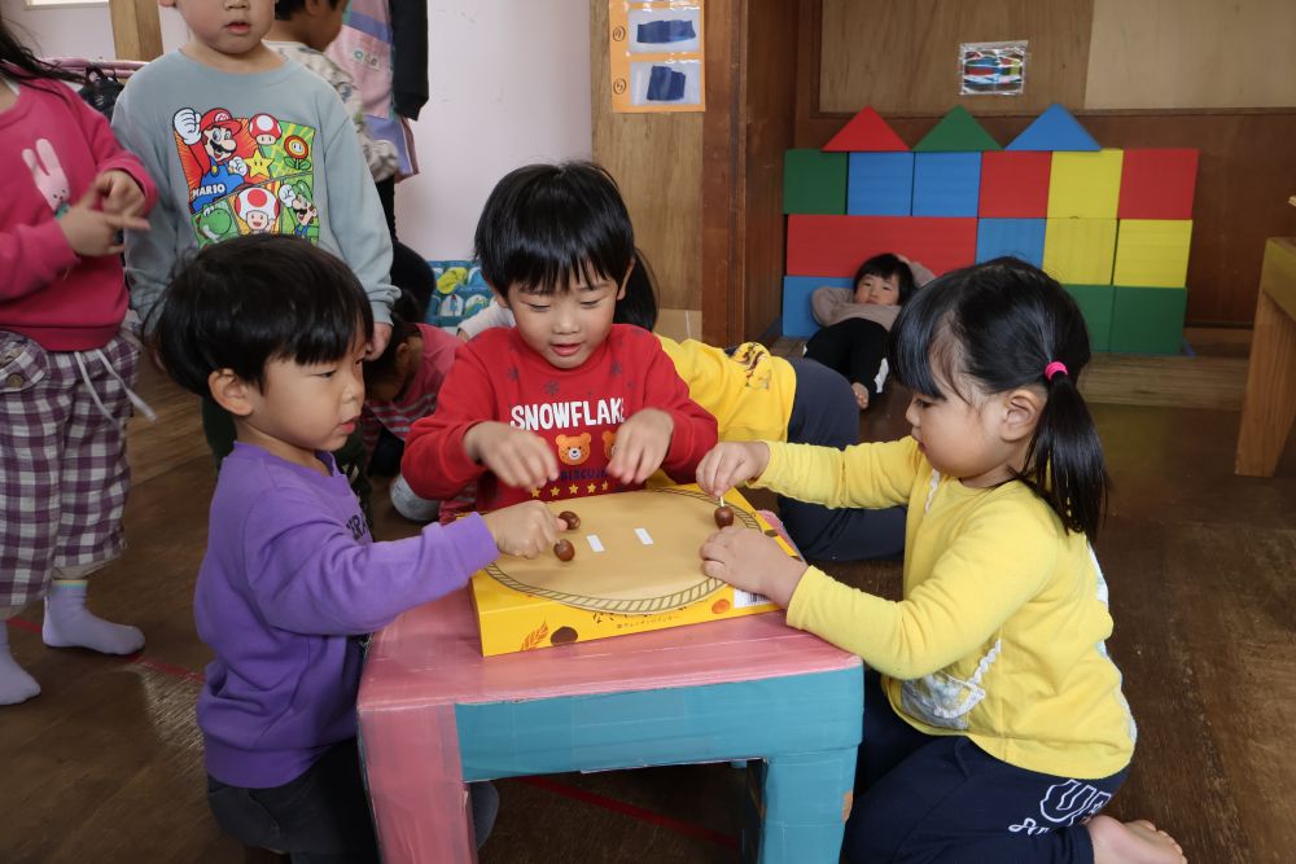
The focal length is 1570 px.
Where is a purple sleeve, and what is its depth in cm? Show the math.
Pixel: (353, 569)
Edges: (249, 571), (498, 553)
Size in the image = √((498 - 249)² + (571 - 553)²) = 250 px
Physical size ≈ 22.0 cm
Distance from the camera = focal length × physical size / size in the image = 1570 × 22.0 / 250 = 138.2 cm
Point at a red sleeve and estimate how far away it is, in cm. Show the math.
Pixel: (447, 432)
Edges: (424, 496), (478, 354)
Size in the image = √((478 - 424)² + (496 - 354)²) = 152 px
Physical size ≈ 16.9 cm
Distance from the camera = focal length × physical size / size in the image = 1570 × 16.9 / 152 = 174.6 cm
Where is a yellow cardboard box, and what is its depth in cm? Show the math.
Pixel: (614, 573)
Edges: (477, 614), (773, 529)
Size in the image = √((773 - 477)² + (614 - 529)²) = 308 px
Physical size ≈ 27.4 cm
Distance from the camera = focal length × physical size / size in the image = 1570 × 27.4 / 308 = 139.7 cm
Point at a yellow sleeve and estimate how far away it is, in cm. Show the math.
Pixel: (936, 599)
Edges: (791, 625), (1063, 547)
Size in the image = √((1063 - 791)² + (625 - 547)²) = 283 px
Physical size ≈ 25.2 cm
Distance from the camera = focal length × physical size / size in the image = 1570 × 25.2 / 283 = 139.8 cm
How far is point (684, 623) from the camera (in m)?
1.382
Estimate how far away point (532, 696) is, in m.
1.297
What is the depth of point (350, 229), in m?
2.120
